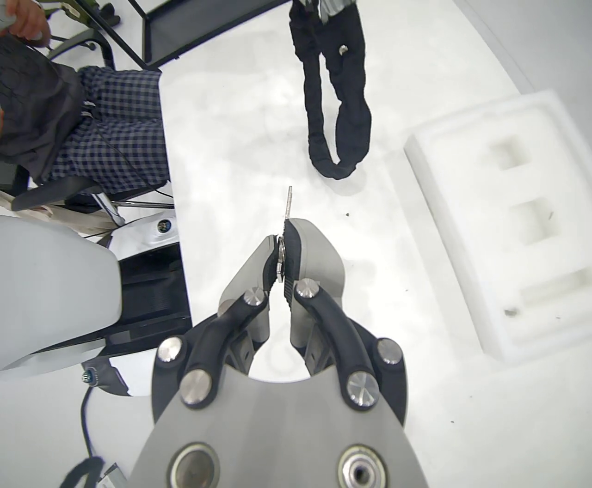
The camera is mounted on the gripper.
What's the camera's distance to point (435,20), in centimeters?
Answer: 34.1 centimeters.
how far away is point (70,196) from the camera in this shot
I need it in centimeters.
Answer: 51.0 centimeters.
Estimate how far from the lens point (174,134) is. I need it in centimeters.
Answer: 44.6 centimeters.
How far away does point (321,356) sit from the point where this was shot, in centimeters?
Answer: 7.7 centimeters.
Which of the two, point (111,440) or point (296,335), is further from the camera?
Answer: Point (111,440).
Depth estimate for point (182,269), please. I need it in centimeters.
Answer: 76.7 centimeters.
Measure how far point (182,269) and point (70,196) are from each other. I need it in centimeters.
Answer: 36.8 centimeters.
